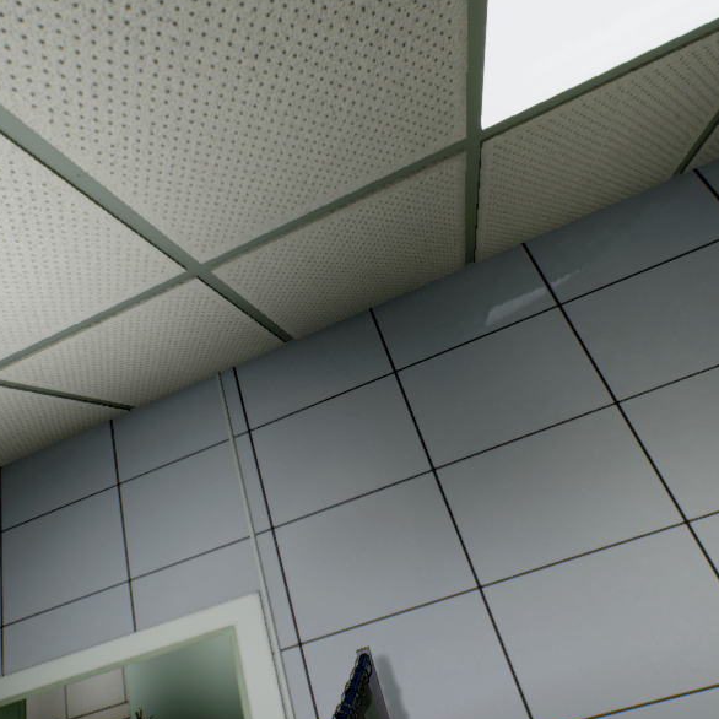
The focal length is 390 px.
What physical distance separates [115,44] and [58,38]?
0.09 meters

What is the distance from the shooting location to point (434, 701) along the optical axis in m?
1.53

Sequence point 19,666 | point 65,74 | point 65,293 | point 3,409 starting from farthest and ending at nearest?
point 19,666, point 3,409, point 65,293, point 65,74

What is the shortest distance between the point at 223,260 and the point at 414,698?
1830 mm

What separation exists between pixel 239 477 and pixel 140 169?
1.45 metres

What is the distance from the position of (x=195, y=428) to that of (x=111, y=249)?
1191 millimetres

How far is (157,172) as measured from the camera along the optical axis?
98 cm

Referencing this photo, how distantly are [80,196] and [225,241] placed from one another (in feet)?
1.30

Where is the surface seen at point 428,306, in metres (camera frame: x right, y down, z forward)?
(0.35, -0.27, 1.97)

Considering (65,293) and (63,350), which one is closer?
(65,293)

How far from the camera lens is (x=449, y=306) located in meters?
1.95

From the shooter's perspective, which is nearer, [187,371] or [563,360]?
[563,360]

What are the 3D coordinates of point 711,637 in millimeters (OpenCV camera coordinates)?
(1233, 976, 1386)

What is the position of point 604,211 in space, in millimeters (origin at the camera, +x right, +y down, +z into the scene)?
(1166, -704, 1886)

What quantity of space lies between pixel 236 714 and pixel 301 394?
475 cm

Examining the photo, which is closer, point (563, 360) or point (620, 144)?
point (620, 144)

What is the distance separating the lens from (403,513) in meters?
1.74

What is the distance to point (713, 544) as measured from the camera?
1455mm

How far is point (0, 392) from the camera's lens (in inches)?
64.5

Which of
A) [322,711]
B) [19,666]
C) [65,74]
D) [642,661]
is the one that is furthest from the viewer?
[19,666]

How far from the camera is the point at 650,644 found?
142 centimetres

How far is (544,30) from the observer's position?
98 centimetres

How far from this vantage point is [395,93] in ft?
3.30
